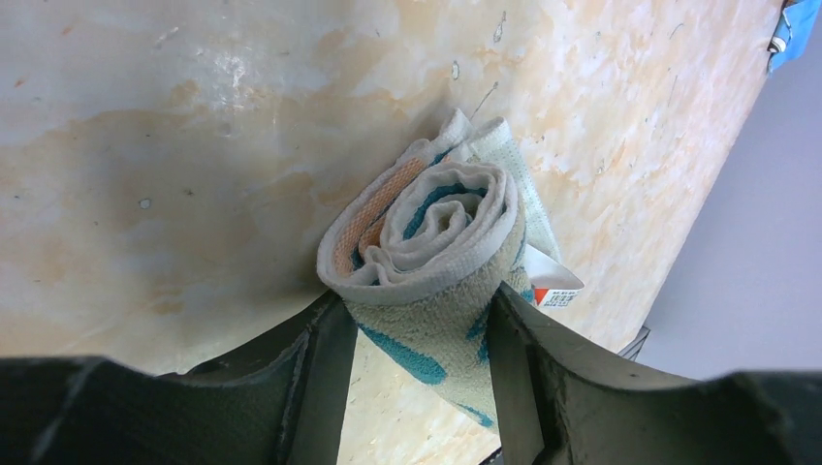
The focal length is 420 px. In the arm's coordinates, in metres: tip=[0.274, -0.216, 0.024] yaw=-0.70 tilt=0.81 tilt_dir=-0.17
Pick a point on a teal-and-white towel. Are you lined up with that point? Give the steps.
Teal-and-white towel: at (436, 228)
Where the gripper would land if lowered straight down: (385, 265)
Gap right in the picture ~ -0.005 m (as if seen from straight overhead; perspective puts the point's pixel right of the landing spot)
Gap up in the picture ~ 0.030 m
Picture right, in the arm's axes = (cos(yaw), sin(yaw)) = (cos(-0.70), sin(-0.70)) = (0.765, -0.644)
Picture up, in the arm's axes = (-sin(yaw), cos(yaw)) = (0.644, 0.765)
Move = gap right * picture right + gap up * picture up = -0.005 * (0.765, -0.644) + 0.030 * (0.644, 0.765) = (0.015, 0.026) m
New position = tip + move = (0.274, -0.216) + (0.015, 0.026) = (0.289, -0.190) m
Distance to move = sqrt(0.015**2 + 0.026**2) = 0.030 m
Lined up (within 0.02 m)? 0.030 >= 0.02, so no
